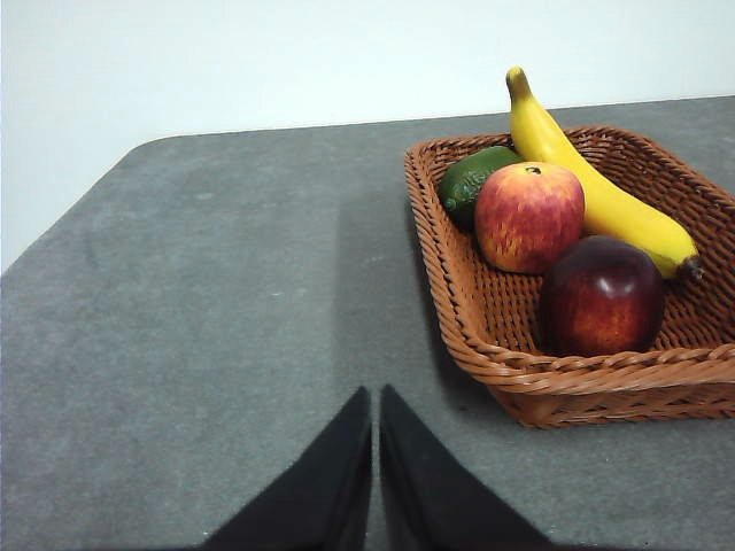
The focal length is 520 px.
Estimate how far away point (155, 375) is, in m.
0.306
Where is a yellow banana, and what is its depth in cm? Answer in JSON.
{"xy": [613, 212], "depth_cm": 34.6}
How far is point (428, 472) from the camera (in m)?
0.083
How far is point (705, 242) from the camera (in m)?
0.324
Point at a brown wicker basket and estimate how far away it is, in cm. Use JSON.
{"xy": [680, 379], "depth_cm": 20.4}
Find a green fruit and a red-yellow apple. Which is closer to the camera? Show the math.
Green fruit: pixel (463, 180), depth: about 38.5 cm
Red-yellow apple: pixel (530, 211), depth: about 31.9 cm
Depths: 31.9 < 38.5
Closer: red-yellow apple
